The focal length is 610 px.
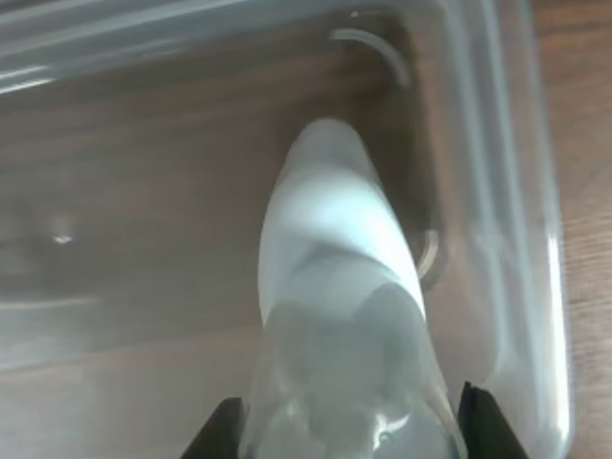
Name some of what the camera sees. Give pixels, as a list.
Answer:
- clear-white tube (340, 305)

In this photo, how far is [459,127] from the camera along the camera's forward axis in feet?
0.710

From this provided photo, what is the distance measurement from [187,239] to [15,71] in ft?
0.296

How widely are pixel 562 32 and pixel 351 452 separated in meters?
0.179

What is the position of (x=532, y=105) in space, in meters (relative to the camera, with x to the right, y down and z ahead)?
(0.081, -0.044, 0.212)

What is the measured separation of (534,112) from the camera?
0.212 meters

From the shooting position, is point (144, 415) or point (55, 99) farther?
point (144, 415)

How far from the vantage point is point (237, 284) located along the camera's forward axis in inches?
9.55

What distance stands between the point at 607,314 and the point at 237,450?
194 millimetres

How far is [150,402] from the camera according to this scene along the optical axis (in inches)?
10.33

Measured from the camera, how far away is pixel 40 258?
0.248m

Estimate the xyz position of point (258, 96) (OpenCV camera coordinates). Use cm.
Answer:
(-1.7, -4.9, 22.0)

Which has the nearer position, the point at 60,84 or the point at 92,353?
the point at 60,84

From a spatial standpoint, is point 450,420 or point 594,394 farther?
point 594,394

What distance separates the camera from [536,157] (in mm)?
217

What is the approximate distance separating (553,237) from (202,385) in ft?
0.502

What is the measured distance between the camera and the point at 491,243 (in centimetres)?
22.6

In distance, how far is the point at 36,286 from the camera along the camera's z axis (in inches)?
9.92
